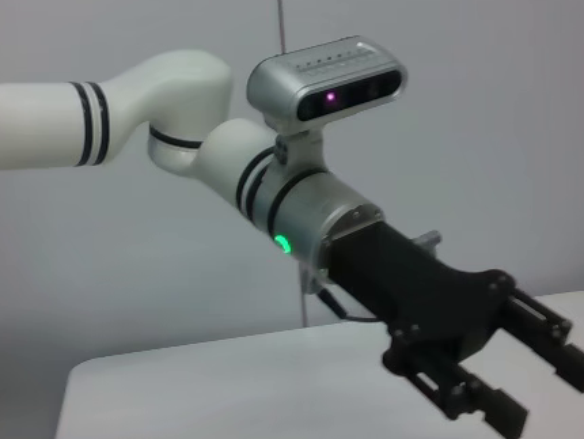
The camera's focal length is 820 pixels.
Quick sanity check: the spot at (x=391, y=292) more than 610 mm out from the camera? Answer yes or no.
no
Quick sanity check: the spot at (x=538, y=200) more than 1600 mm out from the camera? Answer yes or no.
no
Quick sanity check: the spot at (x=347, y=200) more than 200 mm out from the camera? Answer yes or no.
yes
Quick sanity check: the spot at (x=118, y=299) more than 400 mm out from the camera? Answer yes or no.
yes
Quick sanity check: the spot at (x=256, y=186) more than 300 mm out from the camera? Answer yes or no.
yes
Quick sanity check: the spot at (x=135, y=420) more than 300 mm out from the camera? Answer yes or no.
yes
